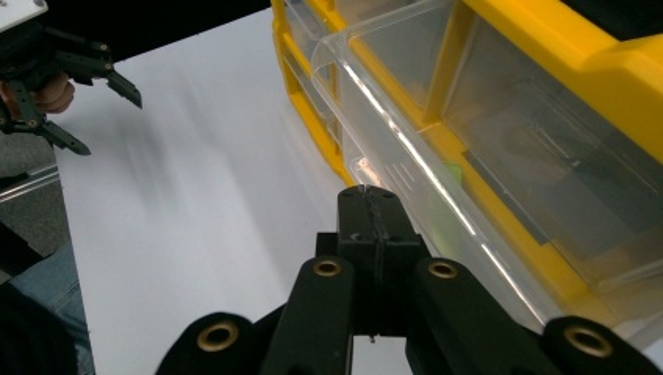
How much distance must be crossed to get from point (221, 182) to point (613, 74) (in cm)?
41.6

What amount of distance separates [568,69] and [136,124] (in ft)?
1.760

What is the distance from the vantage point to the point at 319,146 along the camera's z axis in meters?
0.440

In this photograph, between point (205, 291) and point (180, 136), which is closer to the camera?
point (205, 291)

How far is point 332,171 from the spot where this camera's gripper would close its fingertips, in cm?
33.1

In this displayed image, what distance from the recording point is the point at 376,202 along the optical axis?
0.113 metres

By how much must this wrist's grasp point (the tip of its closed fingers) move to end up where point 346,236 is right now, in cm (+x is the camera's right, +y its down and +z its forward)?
(-0.5, 0.6, -2.9)

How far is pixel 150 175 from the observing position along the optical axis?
451 mm

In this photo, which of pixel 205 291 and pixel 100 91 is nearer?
pixel 205 291

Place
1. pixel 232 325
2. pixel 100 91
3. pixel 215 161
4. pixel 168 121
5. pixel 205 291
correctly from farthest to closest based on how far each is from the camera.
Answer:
pixel 100 91 > pixel 168 121 > pixel 215 161 > pixel 205 291 > pixel 232 325

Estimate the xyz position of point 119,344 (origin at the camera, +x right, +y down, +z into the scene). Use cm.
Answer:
(-21.9, 16.3, 34.9)

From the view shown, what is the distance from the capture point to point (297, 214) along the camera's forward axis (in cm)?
41.3

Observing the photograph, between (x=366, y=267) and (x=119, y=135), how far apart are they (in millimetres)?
521

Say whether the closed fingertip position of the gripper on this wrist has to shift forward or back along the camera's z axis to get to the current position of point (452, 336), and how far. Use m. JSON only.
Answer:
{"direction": "back", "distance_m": 0.057}

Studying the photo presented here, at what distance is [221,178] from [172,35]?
0.421 m

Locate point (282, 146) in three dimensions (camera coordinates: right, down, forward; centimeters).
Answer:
(-6.7, -5.7, 46.7)

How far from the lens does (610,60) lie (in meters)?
0.089

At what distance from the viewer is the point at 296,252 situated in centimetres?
39.0

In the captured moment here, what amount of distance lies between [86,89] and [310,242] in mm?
451

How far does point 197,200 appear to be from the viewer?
0.430 m

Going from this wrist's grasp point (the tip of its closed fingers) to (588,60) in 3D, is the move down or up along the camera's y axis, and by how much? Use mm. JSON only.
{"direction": "up", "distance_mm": 42}

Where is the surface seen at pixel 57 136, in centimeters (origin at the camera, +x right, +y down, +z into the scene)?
(-26.2, -4.9, 32.3)

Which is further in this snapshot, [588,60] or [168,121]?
[168,121]

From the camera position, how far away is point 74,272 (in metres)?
0.490

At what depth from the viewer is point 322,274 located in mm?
72

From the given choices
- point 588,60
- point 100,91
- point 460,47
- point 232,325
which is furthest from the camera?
point 100,91

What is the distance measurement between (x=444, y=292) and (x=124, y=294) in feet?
1.347
